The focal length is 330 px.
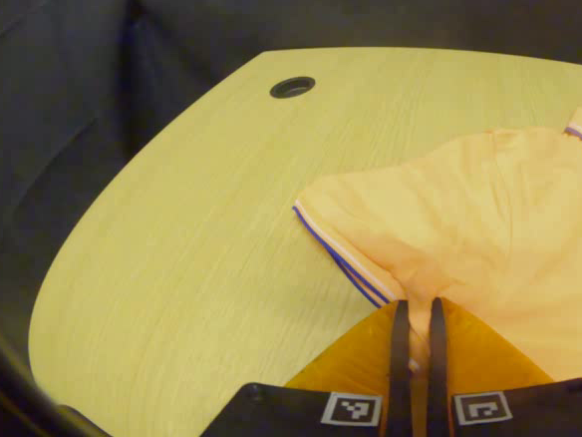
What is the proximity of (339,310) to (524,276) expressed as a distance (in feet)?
0.34

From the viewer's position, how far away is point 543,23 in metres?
0.23

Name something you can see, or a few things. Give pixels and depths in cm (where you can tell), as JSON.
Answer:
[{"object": "pale wooden tabletop", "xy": [198, 225]}, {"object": "orange short-sleeved polo shirt", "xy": [577, 255], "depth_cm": 12.3}]

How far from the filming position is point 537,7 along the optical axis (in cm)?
21.7

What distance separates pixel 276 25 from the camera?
428mm

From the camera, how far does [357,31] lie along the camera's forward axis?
15.38 inches

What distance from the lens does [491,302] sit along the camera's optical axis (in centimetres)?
13.2

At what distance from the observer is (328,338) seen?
164mm

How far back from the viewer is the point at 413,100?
0.941ft

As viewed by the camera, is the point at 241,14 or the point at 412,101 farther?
the point at 241,14

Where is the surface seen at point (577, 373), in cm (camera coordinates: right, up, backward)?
(12.1, -9.7, -9.1)

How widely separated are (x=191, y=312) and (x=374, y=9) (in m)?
0.46

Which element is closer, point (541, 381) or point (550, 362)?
point (541, 381)

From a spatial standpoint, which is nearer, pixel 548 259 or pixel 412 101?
pixel 548 259

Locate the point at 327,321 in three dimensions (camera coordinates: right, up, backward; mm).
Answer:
(16, -66, -172)

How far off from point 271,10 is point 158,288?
454mm

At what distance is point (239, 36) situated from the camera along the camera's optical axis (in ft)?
1.54

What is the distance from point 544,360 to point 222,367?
0.17 meters
